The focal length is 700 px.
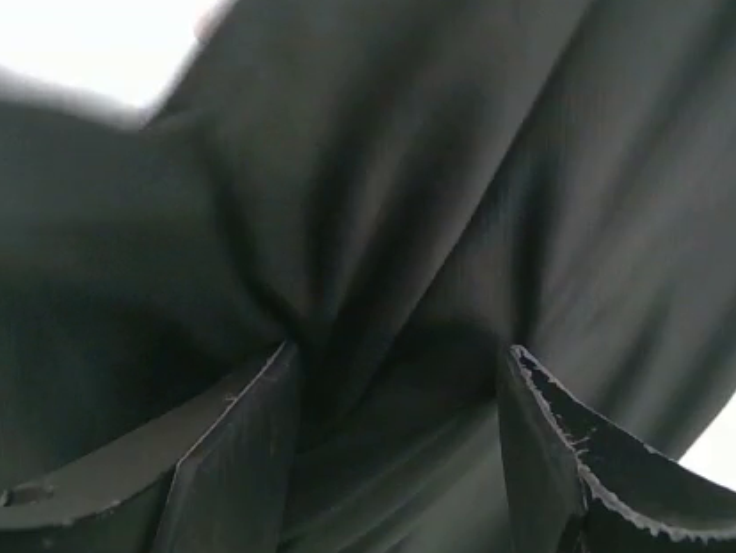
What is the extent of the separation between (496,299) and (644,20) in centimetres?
7.3

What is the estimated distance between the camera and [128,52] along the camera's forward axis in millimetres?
119

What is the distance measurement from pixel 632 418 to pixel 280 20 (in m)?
0.136

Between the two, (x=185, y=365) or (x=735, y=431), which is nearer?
(x=185, y=365)

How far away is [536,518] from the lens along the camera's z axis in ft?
0.307

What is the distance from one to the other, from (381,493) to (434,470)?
14 mm

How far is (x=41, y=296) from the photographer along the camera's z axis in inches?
5.39

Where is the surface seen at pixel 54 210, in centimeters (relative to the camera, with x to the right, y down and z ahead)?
(-5.7, -1.2, 13.1)

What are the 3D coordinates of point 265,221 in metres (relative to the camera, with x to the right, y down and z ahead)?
(-0.020, -0.011, 0.141)

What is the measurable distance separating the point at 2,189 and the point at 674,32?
146mm

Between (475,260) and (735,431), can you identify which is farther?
(735,431)

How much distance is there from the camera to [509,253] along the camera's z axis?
157mm

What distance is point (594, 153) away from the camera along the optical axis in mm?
156

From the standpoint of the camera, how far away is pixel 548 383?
115 millimetres

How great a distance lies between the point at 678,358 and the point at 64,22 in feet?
0.546

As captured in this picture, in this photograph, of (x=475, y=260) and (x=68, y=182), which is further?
(x=475, y=260)

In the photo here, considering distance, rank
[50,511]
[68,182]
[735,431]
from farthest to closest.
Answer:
1. [735,431]
2. [68,182]
3. [50,511]

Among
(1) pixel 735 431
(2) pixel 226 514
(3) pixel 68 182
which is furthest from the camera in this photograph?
(1) pixel 735 431

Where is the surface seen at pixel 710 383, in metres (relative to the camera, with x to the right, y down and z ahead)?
(0.099, 0.031, 0.192)

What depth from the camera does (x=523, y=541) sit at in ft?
0.349

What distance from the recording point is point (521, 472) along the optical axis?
10.7 centimetres

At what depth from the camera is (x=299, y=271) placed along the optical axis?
14.7 cm
